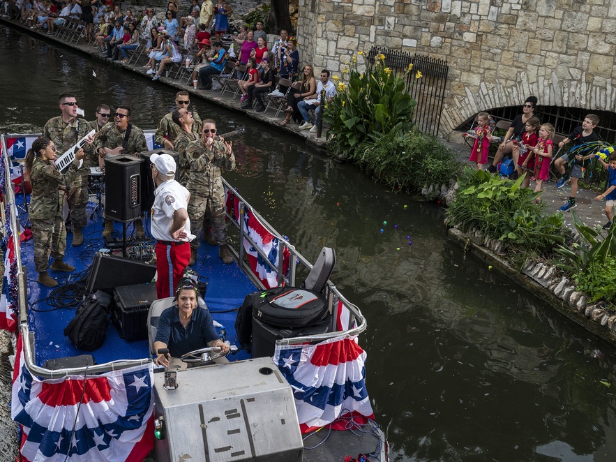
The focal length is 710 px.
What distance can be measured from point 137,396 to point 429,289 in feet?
17.7

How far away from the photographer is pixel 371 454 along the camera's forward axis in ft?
18.0

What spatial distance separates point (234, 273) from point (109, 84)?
13837 mm

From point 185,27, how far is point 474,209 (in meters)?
15.1

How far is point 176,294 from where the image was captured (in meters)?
5.80

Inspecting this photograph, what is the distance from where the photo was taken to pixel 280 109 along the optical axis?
17477 mm

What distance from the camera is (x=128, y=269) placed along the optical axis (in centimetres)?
703

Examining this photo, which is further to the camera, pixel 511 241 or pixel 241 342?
pixel 511 241

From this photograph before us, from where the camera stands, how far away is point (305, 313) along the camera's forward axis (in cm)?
592

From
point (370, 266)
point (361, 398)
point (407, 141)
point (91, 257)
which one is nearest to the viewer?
point (361, 398)

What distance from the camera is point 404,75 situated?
1428cm

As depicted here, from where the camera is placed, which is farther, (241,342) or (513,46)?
(513,46)

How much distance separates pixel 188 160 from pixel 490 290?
4457 millimetres

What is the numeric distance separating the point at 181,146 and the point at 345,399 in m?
4.23

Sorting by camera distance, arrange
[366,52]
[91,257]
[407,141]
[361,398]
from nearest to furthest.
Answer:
1. [361,398]
2. [91,257]
3. [407,141]
4. [366,52]

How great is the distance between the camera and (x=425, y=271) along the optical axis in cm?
1004

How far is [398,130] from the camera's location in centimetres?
1356

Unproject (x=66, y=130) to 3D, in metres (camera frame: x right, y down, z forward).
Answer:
(-2.93, -1.21, 8.52)

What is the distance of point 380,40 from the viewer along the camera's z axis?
1584cm

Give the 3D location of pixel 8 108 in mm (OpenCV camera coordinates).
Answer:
(-7187, -2933, 16827)

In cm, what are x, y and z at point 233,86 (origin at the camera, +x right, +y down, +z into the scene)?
(-206, -398, 1951)

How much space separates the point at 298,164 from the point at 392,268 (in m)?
4.96
